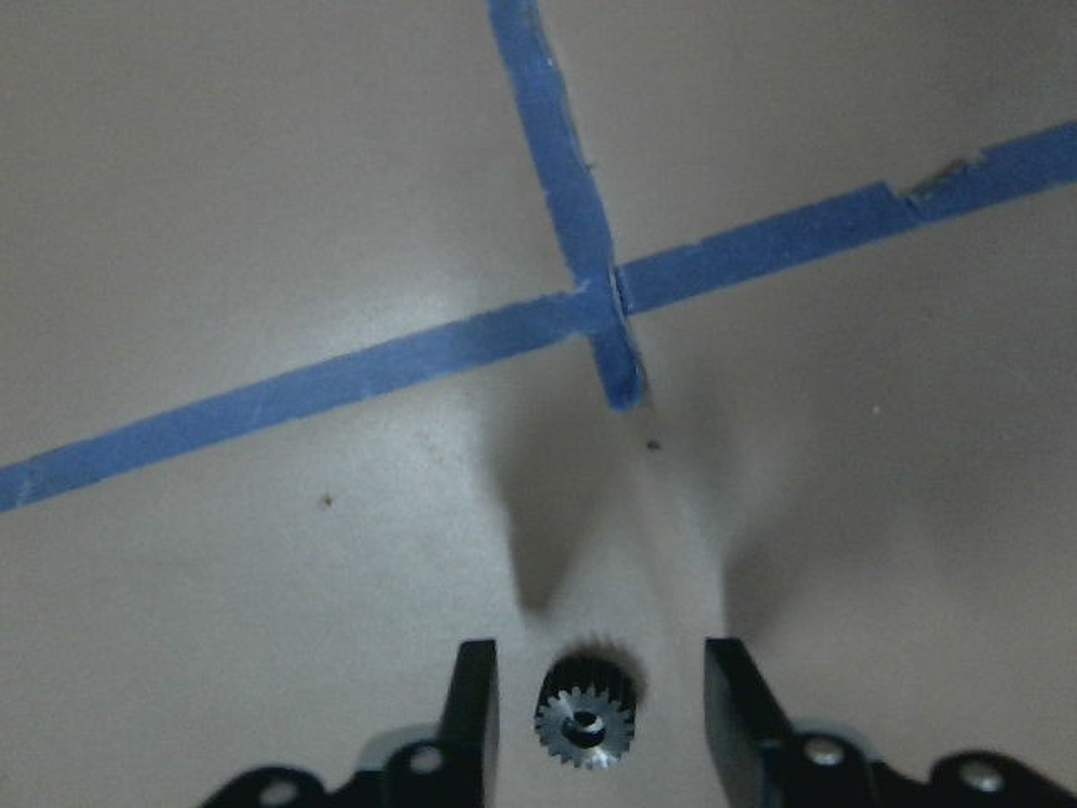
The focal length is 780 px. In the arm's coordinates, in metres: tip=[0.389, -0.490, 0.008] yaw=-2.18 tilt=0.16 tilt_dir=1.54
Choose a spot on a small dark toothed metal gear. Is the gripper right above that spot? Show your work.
Small dark toothed metal gear: pixel (584, 716)
Spot straight below the gripper: (602, 659)
Error right in the picture ~ -0.003 m
Error up in the picture ~ -0.013 m
Picture right, in the arm's axes = (cos(yaw), sin(yaw)) = (cos(-2.18), sin(-2.18)) = (-0.572, -0.820)
Picture up, in the arm's axes = (-sin(yaw), cos(yaw)) = (0.820, -0.572)
Move = error right * picture right + error up * picture up = -0.003 * (-0.572, -0.820) + (-0.013) * (0.820, -0.572) = (-0.009, 0.010) m
New position = tip + move = (0.389, -0.490) + (-0.009, 0.010) = (0.380, -0.480) m
Distance to move = sqrt((-0.009)**2 + 0.010**2) = 0.013 m
Lined up (within 0.02 m)? 0.013 < 0.02, so yes
